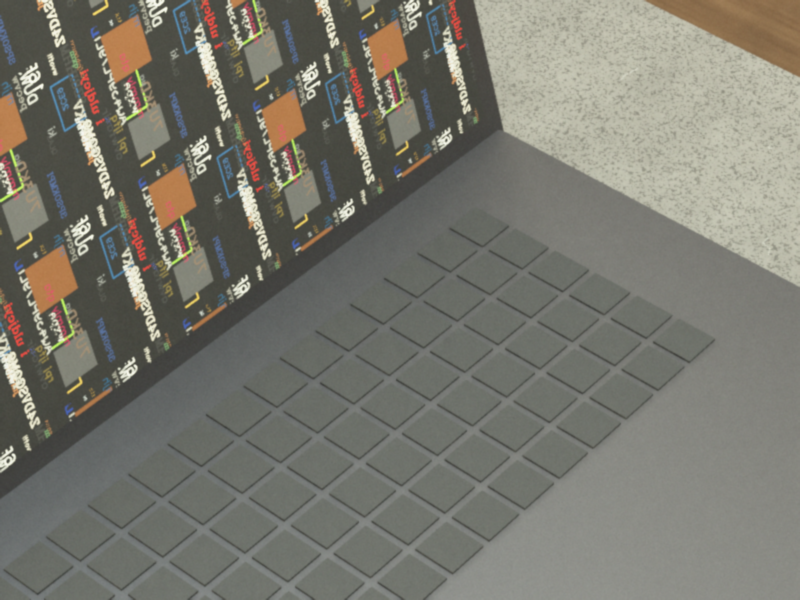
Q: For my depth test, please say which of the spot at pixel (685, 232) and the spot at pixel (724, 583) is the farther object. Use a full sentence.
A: Comparing the spot at pixel (724, 583) and the spot at pixel (685, 232), the more distant object is the spot at pixel (685, 232).
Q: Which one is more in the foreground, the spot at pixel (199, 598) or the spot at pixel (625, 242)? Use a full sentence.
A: For the spot at pixel (199, 598) versus the spot at pixel (625, 242), closer to the camera is the spot at pixel (199, 598).
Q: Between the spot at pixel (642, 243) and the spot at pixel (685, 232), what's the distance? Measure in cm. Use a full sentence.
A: The spot at pixel (642, 243) and the spot at pixel (685, 232) are 1.8 cm apart.
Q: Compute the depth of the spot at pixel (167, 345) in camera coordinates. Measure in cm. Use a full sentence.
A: The z-distance from the camera to the spot at pixel (167, 345) is 86.2 cm.
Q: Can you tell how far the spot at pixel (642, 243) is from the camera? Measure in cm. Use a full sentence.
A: Looking through the camera, the spot at pixel (642, 243) is about 92.2 cm away.
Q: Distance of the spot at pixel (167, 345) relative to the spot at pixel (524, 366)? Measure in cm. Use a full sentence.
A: Going straight from the spot at pixel (524, 366) to the spot at pixel (167, 345) covers 12.7 cm.
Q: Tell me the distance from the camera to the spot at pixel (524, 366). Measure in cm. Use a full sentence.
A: The spot at pixel (524, 366) lies at roughly 87.0 cm from the camera.
